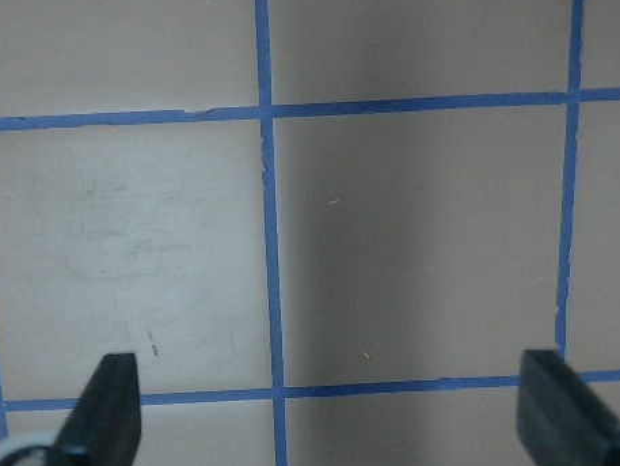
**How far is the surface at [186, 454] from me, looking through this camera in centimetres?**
55.3 centimeters

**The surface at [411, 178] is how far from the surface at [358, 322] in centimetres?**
12.7 centimeters

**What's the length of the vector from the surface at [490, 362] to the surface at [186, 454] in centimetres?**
27.2 centimeters

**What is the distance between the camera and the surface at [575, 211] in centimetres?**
51.9 centimeters

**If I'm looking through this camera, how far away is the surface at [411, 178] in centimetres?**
50.6 centimeters

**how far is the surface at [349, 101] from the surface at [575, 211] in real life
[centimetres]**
20.4 centimeters

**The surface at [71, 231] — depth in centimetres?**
50.0 centimeters

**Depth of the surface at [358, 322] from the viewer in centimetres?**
53.2 centimeters

